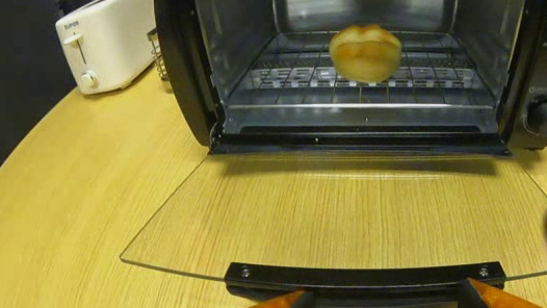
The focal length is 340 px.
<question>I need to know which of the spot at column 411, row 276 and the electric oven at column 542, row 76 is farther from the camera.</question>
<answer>the electric oven at column 542, row 76</answer>
